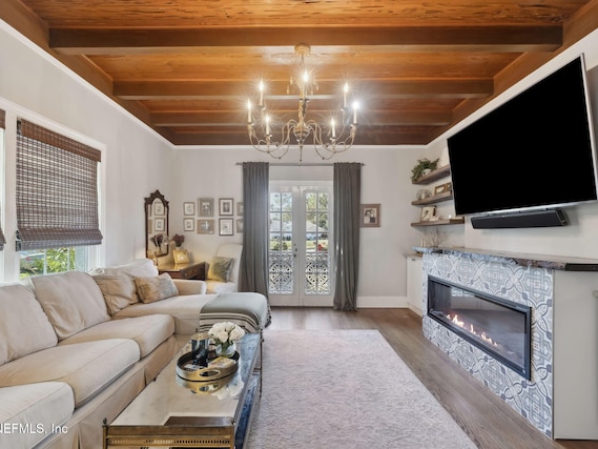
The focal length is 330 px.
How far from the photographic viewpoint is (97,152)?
336 cm

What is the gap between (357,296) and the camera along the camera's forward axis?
18.1ft

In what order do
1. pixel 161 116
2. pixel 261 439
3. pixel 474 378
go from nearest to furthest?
pixel 261 439
pixel 474 378
pixel 161 116

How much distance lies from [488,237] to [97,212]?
4.11 m

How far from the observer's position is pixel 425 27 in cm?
262

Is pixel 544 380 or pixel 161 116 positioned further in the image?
pixel 161 116

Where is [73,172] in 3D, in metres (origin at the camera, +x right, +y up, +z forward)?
(-2.10, 0.48, 3.03)

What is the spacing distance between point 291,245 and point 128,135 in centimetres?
288

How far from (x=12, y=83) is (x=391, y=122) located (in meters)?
4.06

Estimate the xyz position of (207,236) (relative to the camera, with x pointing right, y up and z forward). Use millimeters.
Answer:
(-1518, -190, 5499)

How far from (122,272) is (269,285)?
267cm

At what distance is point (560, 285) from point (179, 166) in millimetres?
5124

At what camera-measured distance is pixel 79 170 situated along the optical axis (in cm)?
311

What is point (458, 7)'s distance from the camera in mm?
2410

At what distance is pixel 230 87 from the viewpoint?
11.6 feet

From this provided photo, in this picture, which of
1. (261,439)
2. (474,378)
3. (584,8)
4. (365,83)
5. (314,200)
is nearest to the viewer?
(261,439)

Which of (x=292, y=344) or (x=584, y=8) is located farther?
(x=292, y=344)

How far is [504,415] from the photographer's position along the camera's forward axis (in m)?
2.38

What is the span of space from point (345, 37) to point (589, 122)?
67.6 inches

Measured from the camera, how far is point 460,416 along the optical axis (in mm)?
2338

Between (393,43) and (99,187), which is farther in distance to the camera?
(99,187)

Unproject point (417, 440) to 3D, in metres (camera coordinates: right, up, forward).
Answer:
(0.72, -1.30, 2.05)

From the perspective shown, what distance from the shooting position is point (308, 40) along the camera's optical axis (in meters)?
2.59
